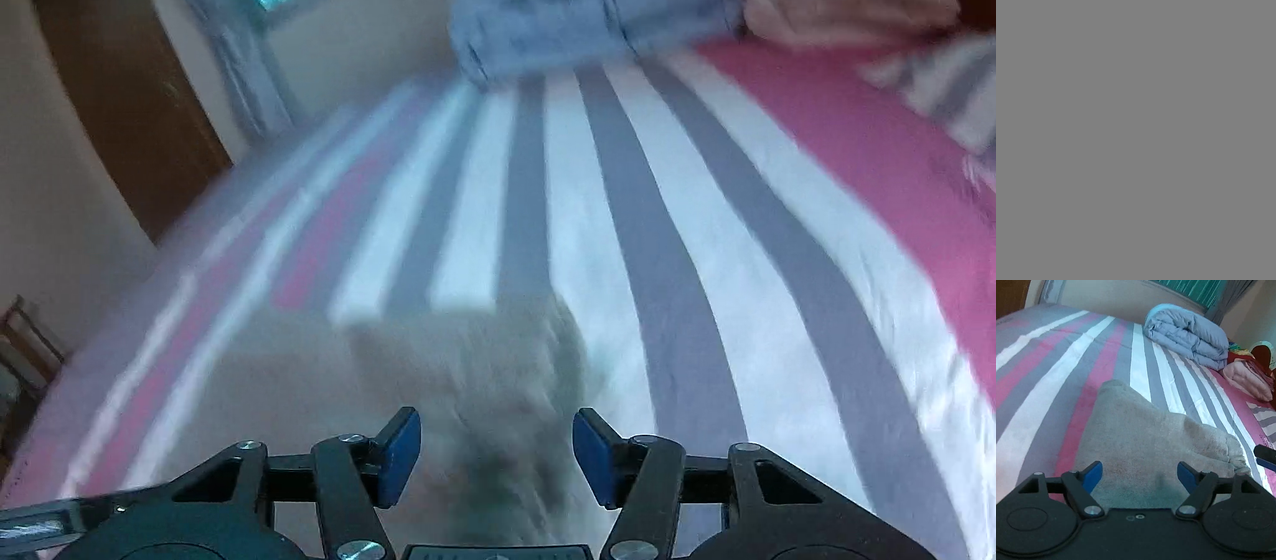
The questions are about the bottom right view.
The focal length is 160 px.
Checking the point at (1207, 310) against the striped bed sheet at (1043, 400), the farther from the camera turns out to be the point at (1207, 310).
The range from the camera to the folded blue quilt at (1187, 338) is 0.767 meters.
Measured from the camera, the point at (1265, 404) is 0.907 meters away.
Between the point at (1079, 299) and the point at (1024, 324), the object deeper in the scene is the point at (1079, 299).
